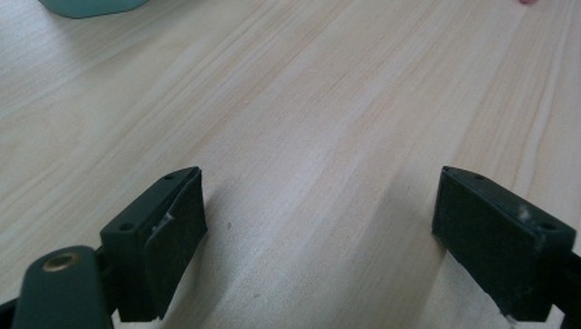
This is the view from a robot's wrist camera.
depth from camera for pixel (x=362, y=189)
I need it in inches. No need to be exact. Approximately 5 inches.
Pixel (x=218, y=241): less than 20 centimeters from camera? Yes.
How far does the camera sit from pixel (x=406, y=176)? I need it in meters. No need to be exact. I'd say 0.12 meters.
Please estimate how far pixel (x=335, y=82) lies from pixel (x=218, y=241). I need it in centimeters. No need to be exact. Straight line: 9 centimeters.
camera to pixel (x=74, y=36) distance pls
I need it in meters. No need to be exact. That's 0.15 meters.
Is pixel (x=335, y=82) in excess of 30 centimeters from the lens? No.
